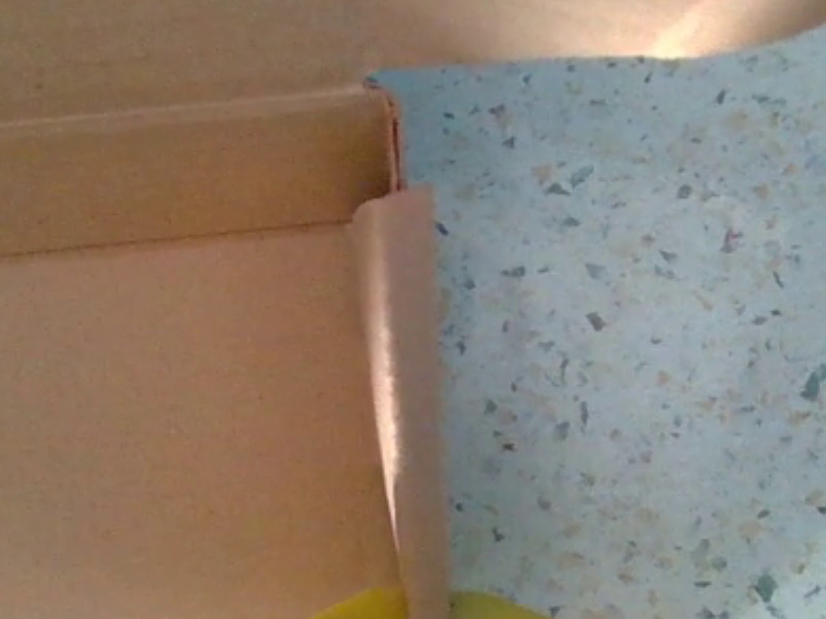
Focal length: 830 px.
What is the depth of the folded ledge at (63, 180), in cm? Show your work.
True size ≈ 1.7 cm
Edges: (57, 119), (70, 247)
Apparent size = √((70 - 57)² + (247 - 119)²) = 129 px
Distance from the camera = focal length × true size / apparent size = 830 × 1.7 / 129 = 10.9 cm
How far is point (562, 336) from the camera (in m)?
0.121
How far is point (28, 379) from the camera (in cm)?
11.3
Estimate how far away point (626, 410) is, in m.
0.122
